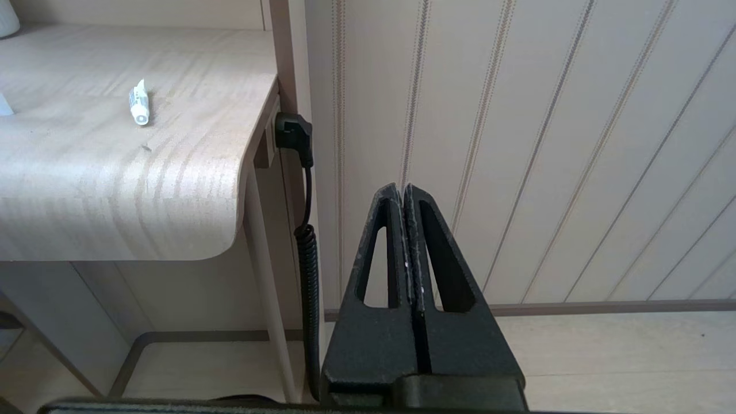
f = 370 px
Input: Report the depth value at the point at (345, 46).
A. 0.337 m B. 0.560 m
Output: B
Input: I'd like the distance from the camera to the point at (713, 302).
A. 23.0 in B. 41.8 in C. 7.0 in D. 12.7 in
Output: B
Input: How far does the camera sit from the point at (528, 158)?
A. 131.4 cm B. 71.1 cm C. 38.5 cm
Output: B
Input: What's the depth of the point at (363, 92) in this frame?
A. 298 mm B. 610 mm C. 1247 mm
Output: B
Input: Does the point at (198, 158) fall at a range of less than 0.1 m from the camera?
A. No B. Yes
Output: A
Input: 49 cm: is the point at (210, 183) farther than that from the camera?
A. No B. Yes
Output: A
